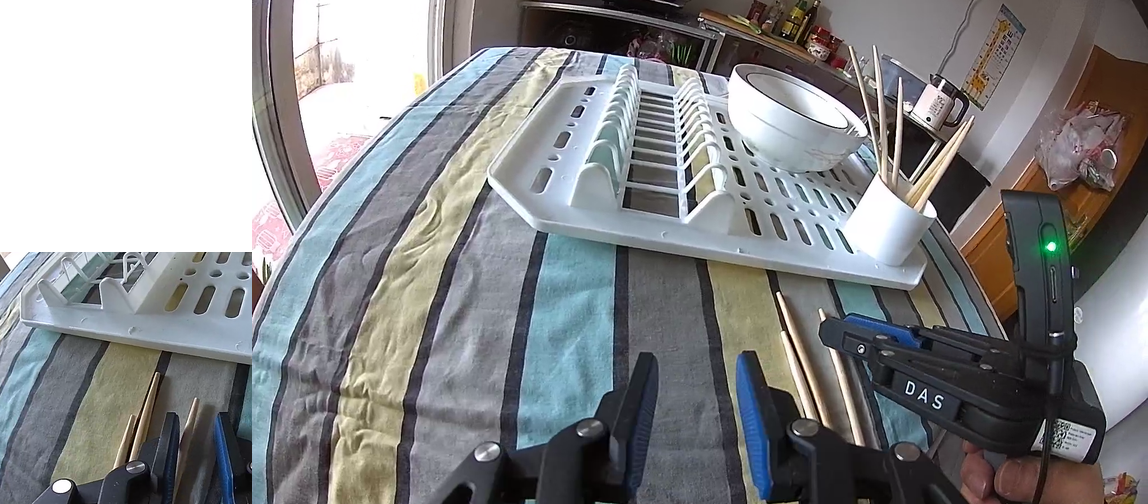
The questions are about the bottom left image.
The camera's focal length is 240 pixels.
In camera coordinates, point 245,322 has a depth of 13.4 centimeters.
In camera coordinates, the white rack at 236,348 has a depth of 12.3 centimeters.
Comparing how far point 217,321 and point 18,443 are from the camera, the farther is point 18,443.
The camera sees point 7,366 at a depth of 22.9 centimeters.
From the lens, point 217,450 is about 10.3 centimeters away.
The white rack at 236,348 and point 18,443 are 17.1 centimeters apart.
